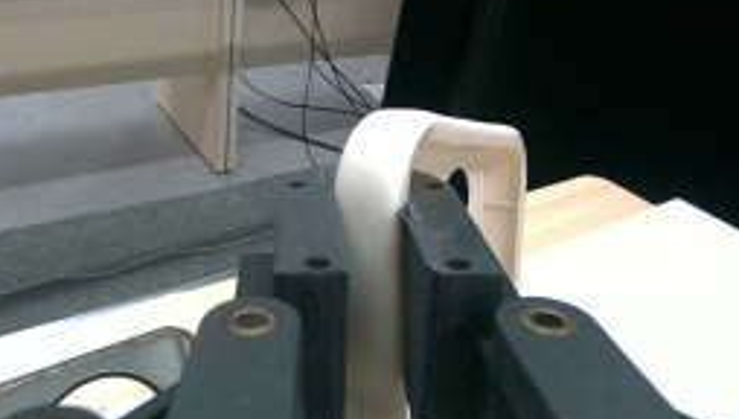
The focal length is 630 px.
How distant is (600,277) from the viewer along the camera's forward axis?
552mm

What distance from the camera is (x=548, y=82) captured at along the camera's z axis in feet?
4.756

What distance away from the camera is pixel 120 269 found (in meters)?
1.483

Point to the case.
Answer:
[426, 155]

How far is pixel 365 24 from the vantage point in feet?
6.056

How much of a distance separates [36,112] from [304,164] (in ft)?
3.150

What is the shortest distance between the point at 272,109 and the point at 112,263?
990 millimetres

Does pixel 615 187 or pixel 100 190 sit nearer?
pixel 615 187

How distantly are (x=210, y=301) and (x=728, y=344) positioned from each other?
0.393 m

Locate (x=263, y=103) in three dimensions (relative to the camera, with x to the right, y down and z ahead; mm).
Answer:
(-398, -397, 2322)

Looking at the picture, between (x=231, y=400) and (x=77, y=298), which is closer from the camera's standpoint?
(x=231, y=400)

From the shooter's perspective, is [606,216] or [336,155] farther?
[336,155]

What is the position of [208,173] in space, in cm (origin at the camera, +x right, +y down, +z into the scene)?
(-49.3, -11.1, 188.8)

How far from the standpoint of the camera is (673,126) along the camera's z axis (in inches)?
49.15

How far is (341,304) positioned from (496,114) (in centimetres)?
154.5

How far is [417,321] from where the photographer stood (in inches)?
3.42

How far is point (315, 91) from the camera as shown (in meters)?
2.309

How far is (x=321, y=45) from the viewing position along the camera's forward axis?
5.839ft
